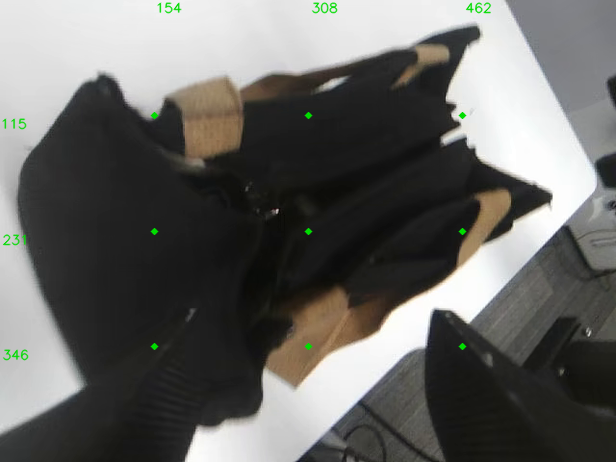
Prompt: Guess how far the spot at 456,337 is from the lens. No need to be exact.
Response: about 10 cm

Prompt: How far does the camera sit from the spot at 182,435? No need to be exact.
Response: about 10 cm

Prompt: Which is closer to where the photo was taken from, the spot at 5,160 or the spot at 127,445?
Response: the spot at 127,445

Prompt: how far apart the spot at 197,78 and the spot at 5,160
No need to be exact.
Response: about 12 cm

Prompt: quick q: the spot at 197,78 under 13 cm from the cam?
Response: no

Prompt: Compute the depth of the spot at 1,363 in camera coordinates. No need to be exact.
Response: about 22 cm

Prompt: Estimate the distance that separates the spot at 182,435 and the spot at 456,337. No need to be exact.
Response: about 6 cm

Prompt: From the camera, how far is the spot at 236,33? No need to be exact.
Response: about 32 cm

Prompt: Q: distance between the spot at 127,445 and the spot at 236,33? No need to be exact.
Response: about 29 cm

